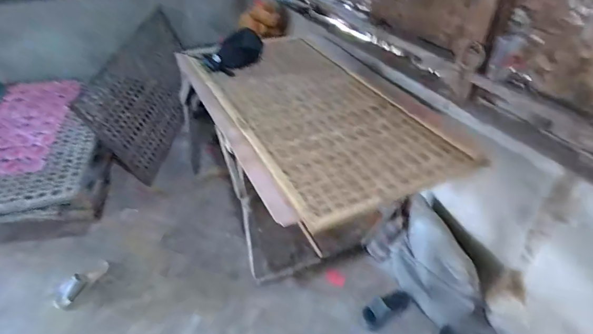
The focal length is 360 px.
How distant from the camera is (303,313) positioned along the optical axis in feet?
4.66

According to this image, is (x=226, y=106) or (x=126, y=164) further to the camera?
(x=126, y=164)

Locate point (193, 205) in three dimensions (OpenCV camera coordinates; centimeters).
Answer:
(-57.2, 21.4, 199.4)

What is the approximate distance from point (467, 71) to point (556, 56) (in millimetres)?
270

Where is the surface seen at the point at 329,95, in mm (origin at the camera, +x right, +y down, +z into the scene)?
(132, -284, 1427)

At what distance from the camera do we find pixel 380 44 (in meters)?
1.82

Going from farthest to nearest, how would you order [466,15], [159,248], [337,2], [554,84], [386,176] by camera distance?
1. [337,2]
2. [159,248]
3. [466,15]
4. [554,84]
5. [386,176]

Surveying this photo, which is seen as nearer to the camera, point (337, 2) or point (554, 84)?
point (554, 84)

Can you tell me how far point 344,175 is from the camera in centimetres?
102.0

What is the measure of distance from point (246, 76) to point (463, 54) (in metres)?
0.86

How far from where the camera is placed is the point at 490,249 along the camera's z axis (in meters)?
1.38

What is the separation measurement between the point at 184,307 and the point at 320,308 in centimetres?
55.0

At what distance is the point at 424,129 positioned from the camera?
1.24 m

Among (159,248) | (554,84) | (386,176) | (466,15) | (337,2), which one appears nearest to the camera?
(386,176)

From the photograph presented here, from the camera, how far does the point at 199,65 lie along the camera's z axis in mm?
1558

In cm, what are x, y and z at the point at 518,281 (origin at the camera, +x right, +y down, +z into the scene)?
(81.6, 42.1, 132.6)

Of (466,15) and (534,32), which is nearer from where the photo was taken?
(534,32)

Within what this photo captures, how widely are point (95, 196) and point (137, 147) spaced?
0.38 meters

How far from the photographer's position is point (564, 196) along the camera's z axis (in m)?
1.11

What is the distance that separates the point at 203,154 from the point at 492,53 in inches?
64.48

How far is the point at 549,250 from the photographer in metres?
1.19

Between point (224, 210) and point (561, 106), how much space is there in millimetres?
1543

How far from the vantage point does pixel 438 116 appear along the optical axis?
4.318 feet
